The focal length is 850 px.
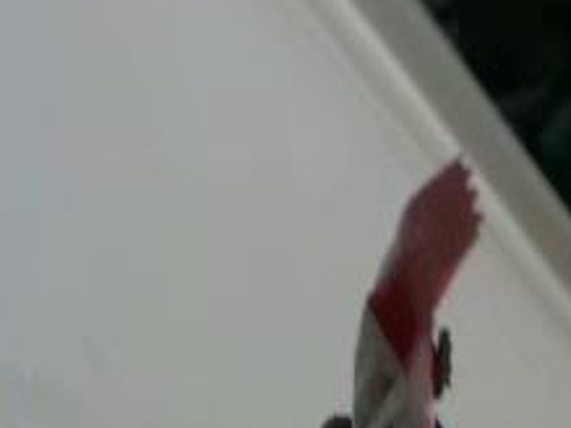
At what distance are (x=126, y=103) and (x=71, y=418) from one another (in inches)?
6.61

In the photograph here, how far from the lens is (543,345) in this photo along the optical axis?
406mm

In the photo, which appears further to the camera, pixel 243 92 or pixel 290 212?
pixel 290 212

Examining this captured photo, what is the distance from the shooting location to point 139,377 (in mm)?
390

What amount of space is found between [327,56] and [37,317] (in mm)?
169

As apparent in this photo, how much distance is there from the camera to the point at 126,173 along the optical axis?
1.082ft

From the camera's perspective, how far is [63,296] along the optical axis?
14.35 inches

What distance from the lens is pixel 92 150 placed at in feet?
1.065

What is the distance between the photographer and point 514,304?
1.282 feet

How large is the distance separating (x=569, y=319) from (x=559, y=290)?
19 millimetres

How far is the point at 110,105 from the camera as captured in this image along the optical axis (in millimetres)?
314

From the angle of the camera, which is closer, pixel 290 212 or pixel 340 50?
pixel 340 50

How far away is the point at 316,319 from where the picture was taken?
14.61 inches

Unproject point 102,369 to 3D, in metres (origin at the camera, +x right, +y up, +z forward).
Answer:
(-0.079, -0.068, 0.387)

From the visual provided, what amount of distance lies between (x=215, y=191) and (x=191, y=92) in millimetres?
43

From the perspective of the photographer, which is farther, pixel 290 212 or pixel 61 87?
pixel 290 212

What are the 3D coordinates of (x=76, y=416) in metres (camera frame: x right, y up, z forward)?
(-0.095, -0.093, 0.404)

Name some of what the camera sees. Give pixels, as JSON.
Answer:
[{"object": "thin red-and-white packet", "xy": [402, 395]}]
